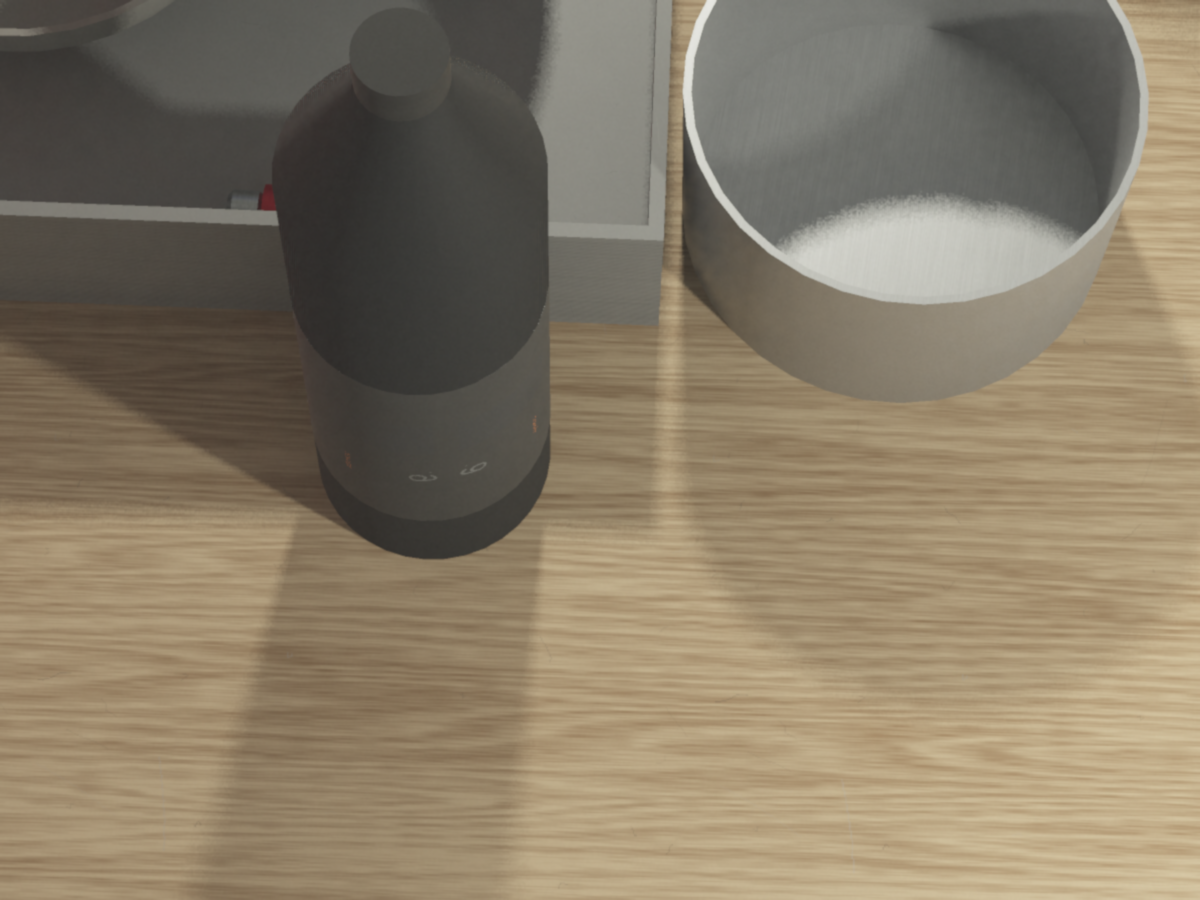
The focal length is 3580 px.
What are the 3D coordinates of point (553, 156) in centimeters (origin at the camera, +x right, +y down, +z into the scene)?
(-1.8, -11.5, 139.7)

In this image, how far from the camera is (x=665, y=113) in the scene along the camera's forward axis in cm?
132.4

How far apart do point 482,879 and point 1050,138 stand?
14.57 inches

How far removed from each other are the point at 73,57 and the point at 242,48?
67 mm

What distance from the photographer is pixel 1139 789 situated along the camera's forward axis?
130.4 centimetres

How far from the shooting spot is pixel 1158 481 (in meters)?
1.35

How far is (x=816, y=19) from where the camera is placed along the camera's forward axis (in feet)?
4.61

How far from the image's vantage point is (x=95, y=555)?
133.5 centimetres

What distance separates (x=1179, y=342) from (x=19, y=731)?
1.517ft

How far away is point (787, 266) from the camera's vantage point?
1280mm

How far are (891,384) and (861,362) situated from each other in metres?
0.02

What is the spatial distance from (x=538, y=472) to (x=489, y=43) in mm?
195

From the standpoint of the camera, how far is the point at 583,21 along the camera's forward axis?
1420 millimetres

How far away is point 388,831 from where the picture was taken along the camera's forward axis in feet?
4.25

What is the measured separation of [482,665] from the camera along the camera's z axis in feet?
4.33

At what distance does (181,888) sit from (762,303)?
0.30 meters

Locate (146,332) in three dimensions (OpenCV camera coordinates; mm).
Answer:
(-174, -45, 1370)

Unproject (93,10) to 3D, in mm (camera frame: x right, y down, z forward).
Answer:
(-199, -173, 1407)
